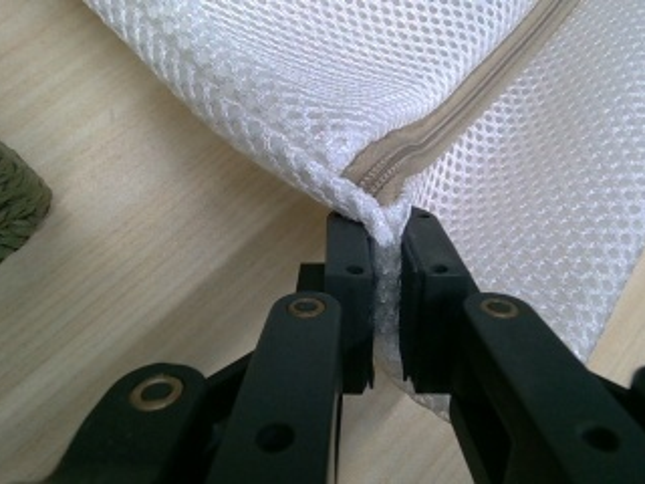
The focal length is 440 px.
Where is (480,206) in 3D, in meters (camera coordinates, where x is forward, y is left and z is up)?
(0.133, -0.049, 0.011)

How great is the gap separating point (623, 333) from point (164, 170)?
160 millimetres

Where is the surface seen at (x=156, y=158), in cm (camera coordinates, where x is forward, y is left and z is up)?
(12.6, 4.7, 2.4)

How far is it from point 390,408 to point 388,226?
0.199ft

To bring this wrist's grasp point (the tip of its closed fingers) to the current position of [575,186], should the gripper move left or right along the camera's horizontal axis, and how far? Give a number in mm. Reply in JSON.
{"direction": "right", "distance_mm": 61}

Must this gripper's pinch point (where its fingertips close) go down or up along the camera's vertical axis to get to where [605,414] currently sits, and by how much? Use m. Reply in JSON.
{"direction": "down", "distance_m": 0.018}

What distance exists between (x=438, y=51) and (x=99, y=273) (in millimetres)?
122

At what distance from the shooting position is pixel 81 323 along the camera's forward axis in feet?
0.37

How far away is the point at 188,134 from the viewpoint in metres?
0.13

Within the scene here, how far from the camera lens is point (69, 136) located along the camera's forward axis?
123 mm

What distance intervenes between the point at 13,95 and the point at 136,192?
4.1cm

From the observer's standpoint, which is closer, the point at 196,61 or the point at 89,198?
the point at 196,61

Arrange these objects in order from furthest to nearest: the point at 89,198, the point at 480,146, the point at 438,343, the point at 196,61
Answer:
the point at 480,146, the point at 89,198, the point at 196,61, the point at 438,343

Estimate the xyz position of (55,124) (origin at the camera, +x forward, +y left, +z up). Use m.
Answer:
(0.123, 0.072, 0.032)

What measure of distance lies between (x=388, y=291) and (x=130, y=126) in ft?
0.29

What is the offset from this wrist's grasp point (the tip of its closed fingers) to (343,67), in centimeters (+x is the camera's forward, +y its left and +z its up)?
(2.0, 1.0, 5.4)

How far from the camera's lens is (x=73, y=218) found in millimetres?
118

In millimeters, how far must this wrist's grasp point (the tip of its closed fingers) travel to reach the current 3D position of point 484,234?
37

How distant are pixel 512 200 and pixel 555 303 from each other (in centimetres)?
3.6

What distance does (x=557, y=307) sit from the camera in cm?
11.1

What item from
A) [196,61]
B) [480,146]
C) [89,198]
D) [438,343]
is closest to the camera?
[438,343]

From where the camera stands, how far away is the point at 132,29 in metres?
0.10

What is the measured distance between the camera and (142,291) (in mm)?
118

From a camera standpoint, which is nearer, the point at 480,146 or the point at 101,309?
the point at 101,309

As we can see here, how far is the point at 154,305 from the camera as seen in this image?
0.12 m

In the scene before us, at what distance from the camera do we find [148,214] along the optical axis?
0.402 ft

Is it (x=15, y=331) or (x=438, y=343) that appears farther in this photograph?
(x=15, y=331)
